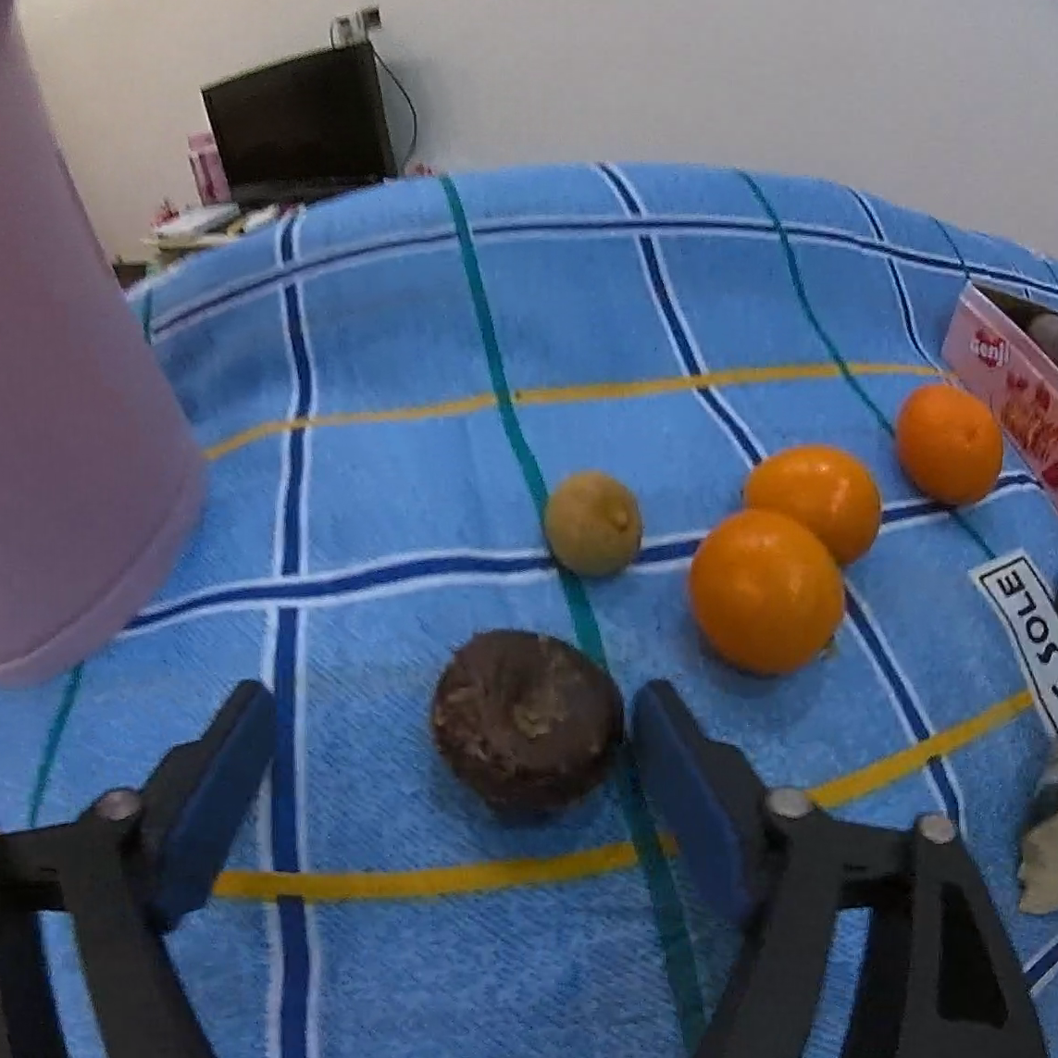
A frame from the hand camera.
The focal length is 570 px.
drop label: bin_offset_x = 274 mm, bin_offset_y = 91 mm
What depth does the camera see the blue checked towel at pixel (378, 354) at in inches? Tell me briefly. Roughly 8.5 inches from the viewpoint.
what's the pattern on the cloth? Checked, with crossing stripes
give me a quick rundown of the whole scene A two-fingered gripper is over a blue cloth, with a dark brown round item between its open jaws. Three orange fruits and a small tan round fruit sit beyond it, with a pink container on the left and a pink box at the right edge. A black screen stands in the background near a pale wall.
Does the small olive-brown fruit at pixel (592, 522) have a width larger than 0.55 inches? yep
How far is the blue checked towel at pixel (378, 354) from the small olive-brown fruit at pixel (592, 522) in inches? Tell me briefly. roughly 4.9 inches
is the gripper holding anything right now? No, its jaws are open around a dark brown round item but don't appear to be gripping it.
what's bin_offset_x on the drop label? bin_offset_x is 274 mm.
